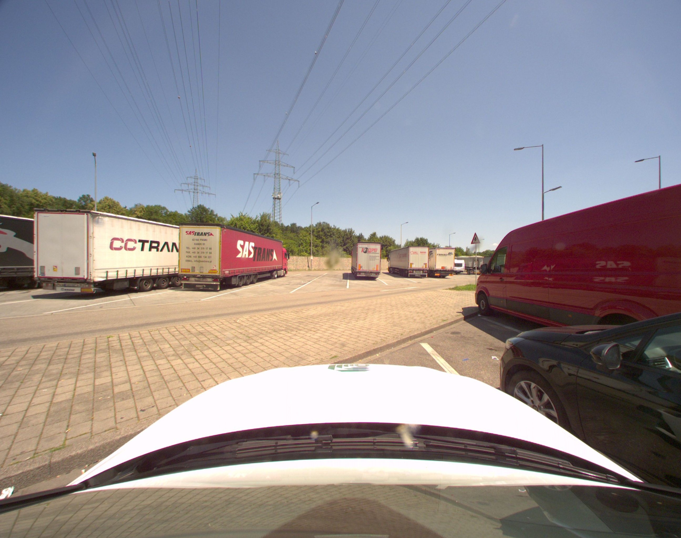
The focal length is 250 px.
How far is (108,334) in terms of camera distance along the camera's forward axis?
5.16 m

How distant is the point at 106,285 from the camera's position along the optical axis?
14220 millimetres

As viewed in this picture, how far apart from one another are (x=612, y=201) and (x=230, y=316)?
888 cm

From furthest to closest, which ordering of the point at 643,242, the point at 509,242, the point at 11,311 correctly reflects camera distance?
the point at 11,311
the point at 509,242
the point at 643,242

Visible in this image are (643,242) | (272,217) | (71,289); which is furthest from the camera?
(272,217)

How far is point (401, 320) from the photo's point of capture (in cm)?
689

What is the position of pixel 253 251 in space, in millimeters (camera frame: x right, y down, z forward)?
(-7244, -1248, 20212)

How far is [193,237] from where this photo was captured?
593 inches

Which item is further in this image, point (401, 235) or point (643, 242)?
point (401, 235)

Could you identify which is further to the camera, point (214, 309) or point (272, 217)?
point (272, 217)

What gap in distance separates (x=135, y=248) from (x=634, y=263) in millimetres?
18462

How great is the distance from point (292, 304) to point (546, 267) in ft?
27.1

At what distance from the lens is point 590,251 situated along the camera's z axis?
13.9ft

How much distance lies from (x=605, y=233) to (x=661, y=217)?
0.77 meters

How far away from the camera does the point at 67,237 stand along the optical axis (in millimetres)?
11415

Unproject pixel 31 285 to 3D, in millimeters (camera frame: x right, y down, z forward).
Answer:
(-18305, 1037, 14873)

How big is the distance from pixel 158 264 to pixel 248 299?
7415 mm

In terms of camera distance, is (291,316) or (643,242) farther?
(291,316)

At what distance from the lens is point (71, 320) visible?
755cm

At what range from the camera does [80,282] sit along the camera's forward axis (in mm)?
11533

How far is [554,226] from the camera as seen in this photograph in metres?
5.09

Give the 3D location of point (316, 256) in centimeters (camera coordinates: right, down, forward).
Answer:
(-592, -213, 5165)

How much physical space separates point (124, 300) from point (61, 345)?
367 inches
